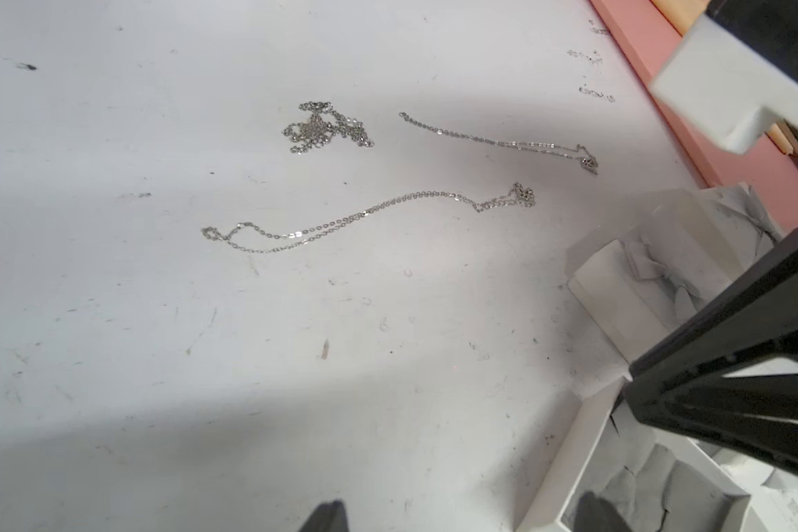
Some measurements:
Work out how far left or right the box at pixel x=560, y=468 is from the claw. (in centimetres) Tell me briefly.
Roughly 4.3 centimetres right.
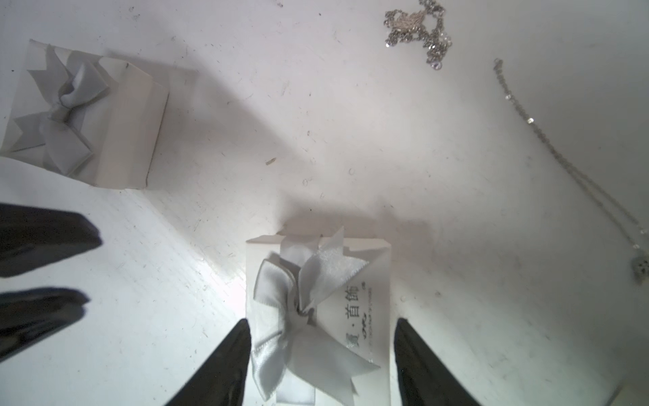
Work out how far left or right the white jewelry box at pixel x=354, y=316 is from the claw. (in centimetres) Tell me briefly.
Roughly 1.5 centimetres right.
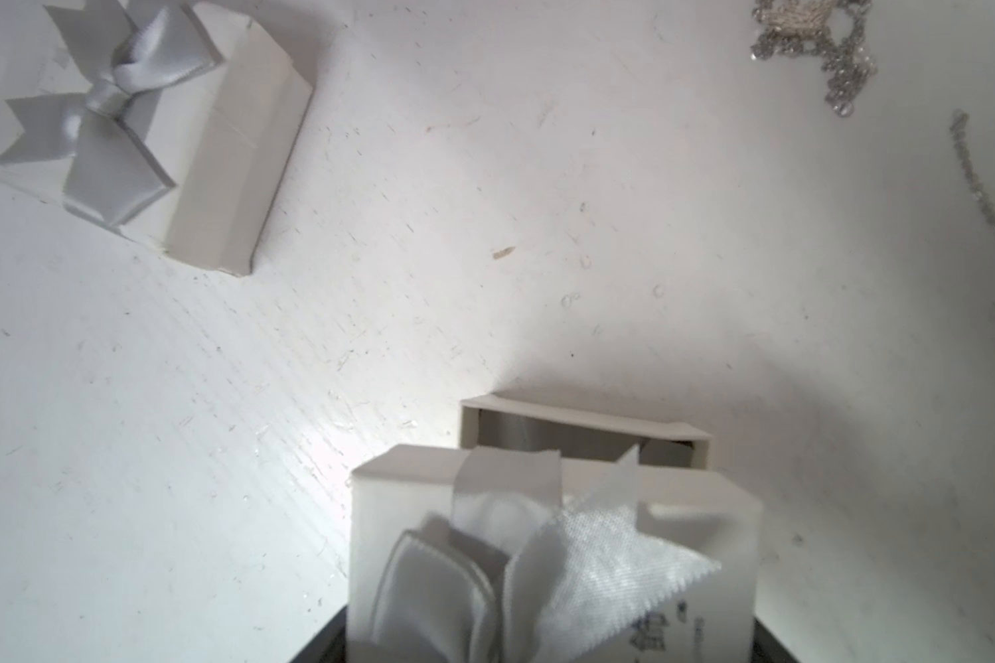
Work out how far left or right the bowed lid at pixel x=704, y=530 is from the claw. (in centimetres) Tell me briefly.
Roughly 2.8 centimetres right.
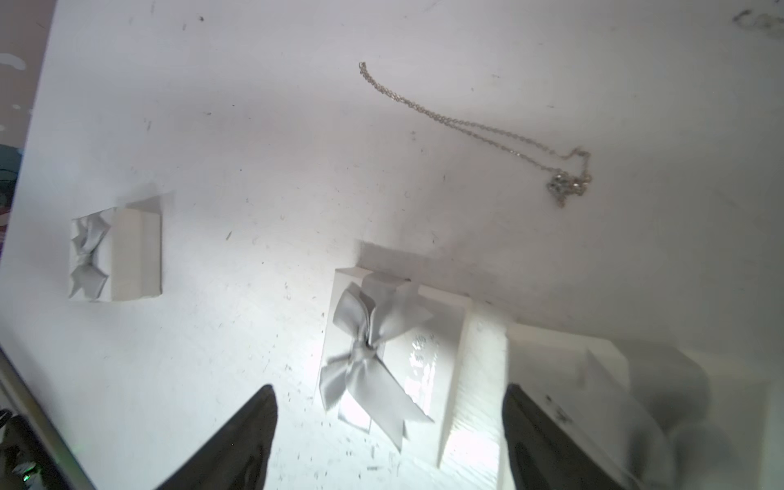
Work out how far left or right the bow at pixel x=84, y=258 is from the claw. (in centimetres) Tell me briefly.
Roughly 25.4 centimetres left.
